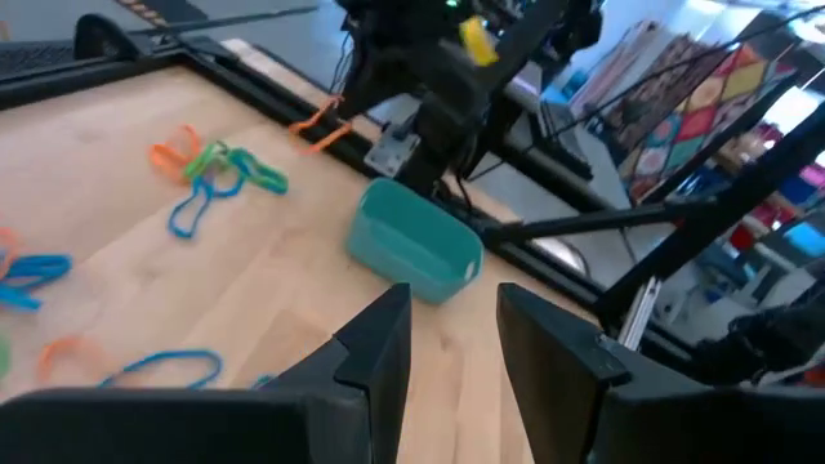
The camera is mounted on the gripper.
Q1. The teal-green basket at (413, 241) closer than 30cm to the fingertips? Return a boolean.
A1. false

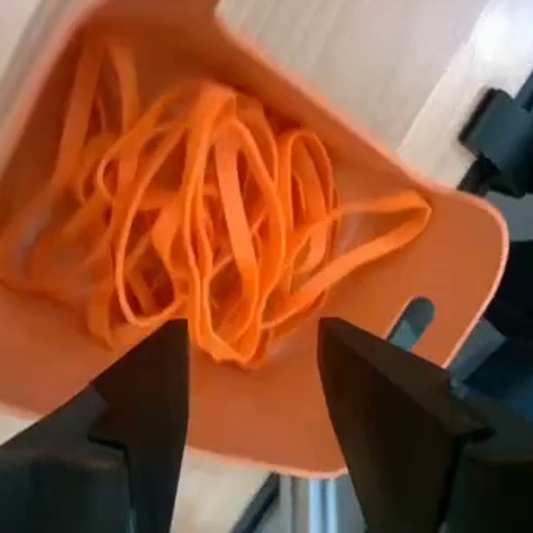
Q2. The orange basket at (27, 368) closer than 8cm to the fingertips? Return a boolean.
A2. true

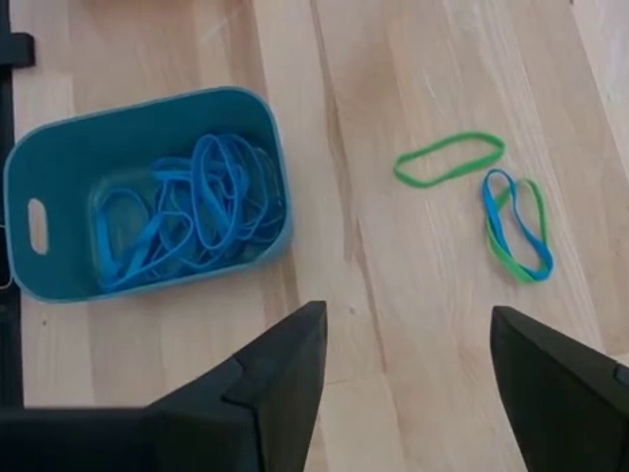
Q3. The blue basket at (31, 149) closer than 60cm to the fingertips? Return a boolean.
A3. true

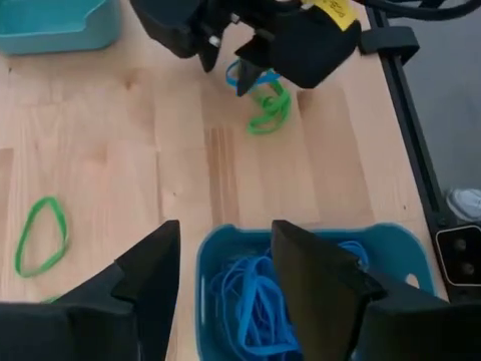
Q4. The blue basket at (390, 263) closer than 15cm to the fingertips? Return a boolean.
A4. false

